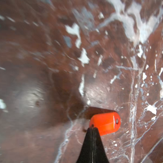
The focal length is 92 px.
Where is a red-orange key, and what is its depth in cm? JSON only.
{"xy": [104, 124], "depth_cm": 11.1}
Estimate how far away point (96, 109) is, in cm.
11.3
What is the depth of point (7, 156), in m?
0.098
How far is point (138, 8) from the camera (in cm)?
9.0
